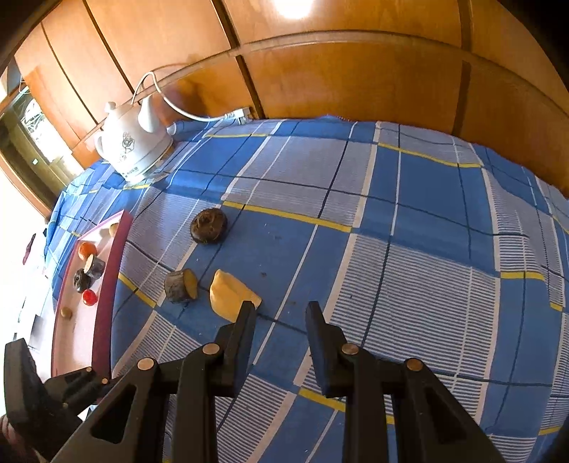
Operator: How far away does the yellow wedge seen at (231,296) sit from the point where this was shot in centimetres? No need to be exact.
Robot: 18 cm.
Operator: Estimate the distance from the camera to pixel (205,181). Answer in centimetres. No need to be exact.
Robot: 31 cm.
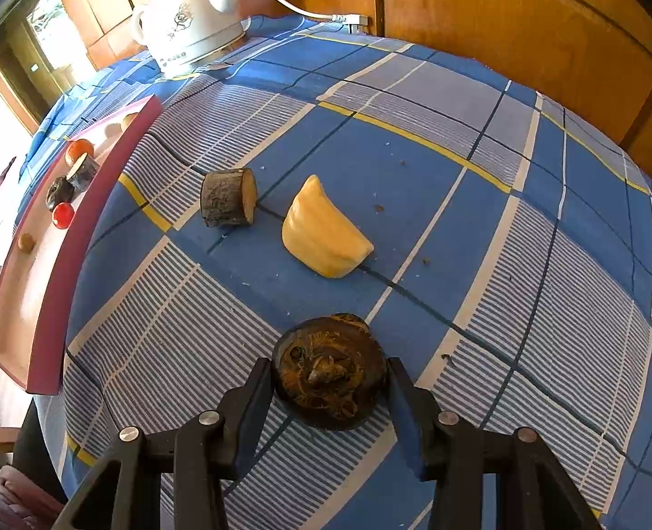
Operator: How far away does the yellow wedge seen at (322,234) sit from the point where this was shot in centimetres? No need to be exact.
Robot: 13 cm.
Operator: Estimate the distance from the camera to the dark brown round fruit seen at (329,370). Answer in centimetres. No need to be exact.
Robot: 10 cm.
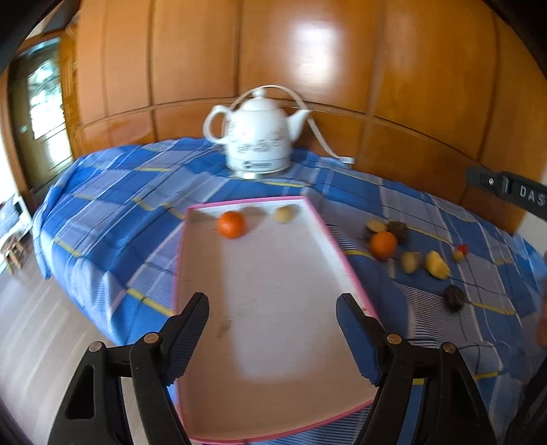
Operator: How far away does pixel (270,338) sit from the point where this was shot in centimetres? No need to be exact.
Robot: 19 cm.
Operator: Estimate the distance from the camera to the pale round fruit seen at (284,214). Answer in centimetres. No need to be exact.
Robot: 32 cm.
